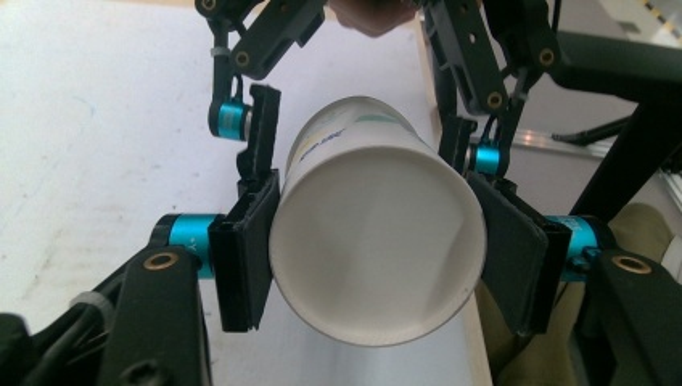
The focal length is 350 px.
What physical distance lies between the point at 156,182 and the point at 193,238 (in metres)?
0.210

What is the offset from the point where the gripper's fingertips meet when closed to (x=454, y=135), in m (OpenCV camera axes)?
(0.032, -0.029, 0.015)

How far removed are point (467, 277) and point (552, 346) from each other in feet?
0.866

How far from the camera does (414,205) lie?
0.278 ft

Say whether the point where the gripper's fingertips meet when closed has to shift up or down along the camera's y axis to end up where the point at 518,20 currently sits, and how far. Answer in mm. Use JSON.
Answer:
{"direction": "up", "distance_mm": 68}

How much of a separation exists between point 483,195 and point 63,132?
33.4 cm

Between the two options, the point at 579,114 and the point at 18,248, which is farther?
the point at 579,114

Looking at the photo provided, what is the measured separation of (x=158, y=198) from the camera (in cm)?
25.3

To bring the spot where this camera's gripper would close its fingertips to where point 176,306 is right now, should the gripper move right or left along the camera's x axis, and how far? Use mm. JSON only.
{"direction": "left", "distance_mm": 37}

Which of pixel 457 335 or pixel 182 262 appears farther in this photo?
pixel 457 335

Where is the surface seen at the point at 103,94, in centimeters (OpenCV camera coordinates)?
(-22.0, -9.2, 32.1)

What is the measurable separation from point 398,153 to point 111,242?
22.5 cm

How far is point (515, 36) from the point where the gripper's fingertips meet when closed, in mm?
83

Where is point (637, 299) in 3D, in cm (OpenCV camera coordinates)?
(5.1, 1.8, 6.0)

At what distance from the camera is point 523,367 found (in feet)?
0.989

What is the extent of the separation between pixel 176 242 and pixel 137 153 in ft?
0.782

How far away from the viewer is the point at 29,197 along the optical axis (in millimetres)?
246

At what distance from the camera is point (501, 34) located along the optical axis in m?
0.129

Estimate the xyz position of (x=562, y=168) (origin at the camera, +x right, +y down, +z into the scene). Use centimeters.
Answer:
(80.7, -9.1, 126.6)

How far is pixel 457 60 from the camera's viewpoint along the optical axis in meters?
0.127

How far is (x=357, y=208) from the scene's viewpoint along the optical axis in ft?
0.277

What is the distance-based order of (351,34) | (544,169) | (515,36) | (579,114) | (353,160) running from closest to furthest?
(353,160) < (515,36) < (351,34) < (544,169) < (579,114)

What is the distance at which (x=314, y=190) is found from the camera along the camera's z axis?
8.3cm

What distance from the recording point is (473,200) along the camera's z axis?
0.085 meters

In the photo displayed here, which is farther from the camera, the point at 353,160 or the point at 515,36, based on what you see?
the point at 515,36

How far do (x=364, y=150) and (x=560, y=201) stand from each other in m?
1.308

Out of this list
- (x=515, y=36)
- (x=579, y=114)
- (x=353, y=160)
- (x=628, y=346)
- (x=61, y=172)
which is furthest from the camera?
(x=579, y=114)
